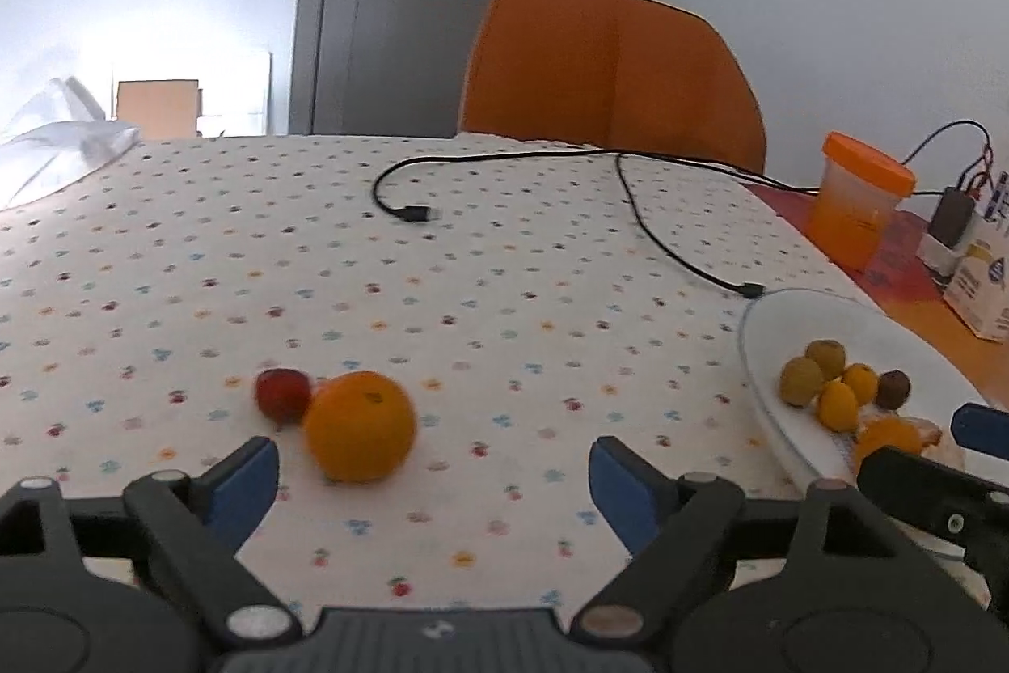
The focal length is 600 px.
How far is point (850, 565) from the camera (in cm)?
6.0
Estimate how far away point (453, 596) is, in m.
0.188
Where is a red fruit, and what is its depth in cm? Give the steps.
Location: (284, 392)
Endpoints: (282, 369), (282, 424)
Apparent size = 424 − 369 = 55 px
True size ≈ 2.3 cm
Distance from the camera = focal length × true size / apparent size = 600 × 2.3 / 55 = 25.1 cm
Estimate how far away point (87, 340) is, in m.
0.258
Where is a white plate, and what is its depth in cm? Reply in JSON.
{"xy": [787, 319], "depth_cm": 31.3}
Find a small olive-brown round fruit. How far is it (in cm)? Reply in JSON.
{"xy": [800, 378], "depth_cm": 27.8}
